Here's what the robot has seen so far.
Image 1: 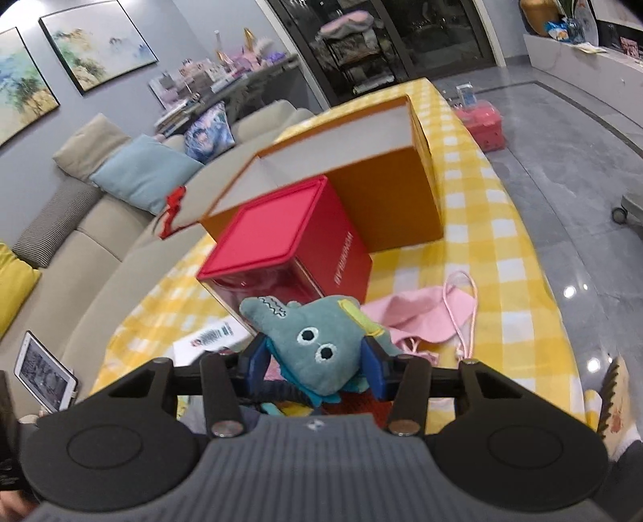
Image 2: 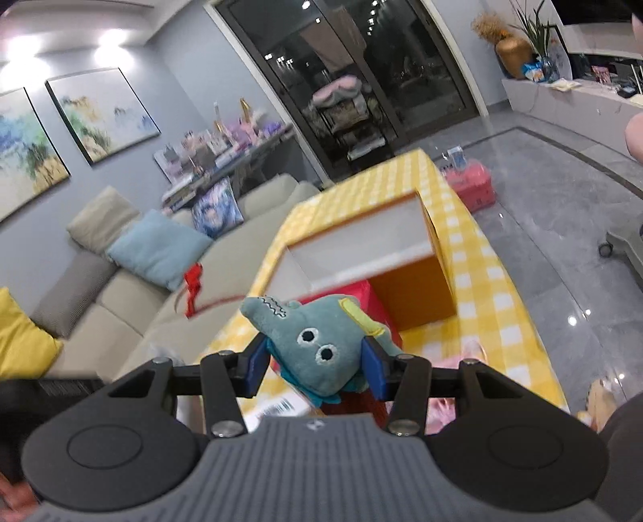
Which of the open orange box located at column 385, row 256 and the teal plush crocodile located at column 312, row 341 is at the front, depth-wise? teal plush crocodile
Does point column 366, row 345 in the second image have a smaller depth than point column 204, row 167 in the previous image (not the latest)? yep
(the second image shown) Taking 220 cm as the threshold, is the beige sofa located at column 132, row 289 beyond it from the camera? nope
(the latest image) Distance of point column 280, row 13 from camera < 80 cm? nope
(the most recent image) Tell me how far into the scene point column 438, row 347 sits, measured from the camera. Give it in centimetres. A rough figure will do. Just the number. 36
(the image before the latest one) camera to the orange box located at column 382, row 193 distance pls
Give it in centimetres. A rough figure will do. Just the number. 28
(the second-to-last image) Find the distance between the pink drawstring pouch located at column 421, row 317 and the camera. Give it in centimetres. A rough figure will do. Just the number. 24
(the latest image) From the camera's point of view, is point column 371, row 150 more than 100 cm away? yep
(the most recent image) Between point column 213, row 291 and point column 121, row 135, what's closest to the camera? point column 213, row 291
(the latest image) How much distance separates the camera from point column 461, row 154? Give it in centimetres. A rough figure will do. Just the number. 110
